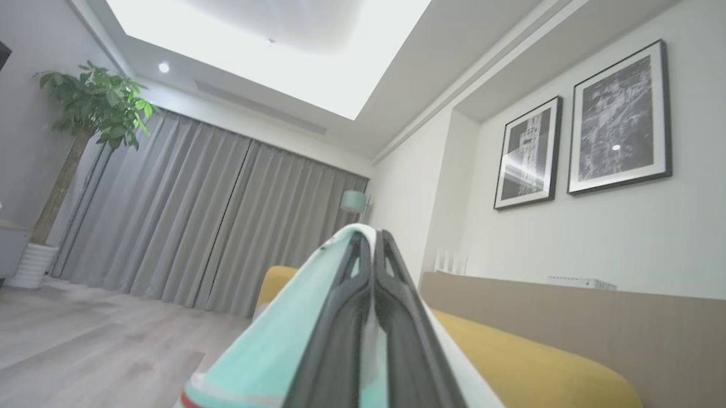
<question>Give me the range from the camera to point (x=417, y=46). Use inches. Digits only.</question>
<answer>86.3</answer>
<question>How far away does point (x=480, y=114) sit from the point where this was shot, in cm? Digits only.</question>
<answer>226.6</answer>
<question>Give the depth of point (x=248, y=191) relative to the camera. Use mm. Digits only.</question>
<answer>3525</answer>
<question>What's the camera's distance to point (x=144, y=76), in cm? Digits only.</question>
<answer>336.7</answer>
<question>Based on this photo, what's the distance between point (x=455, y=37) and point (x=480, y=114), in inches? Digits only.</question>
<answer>22.5</answer>
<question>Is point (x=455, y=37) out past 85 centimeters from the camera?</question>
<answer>Yes.</answer>
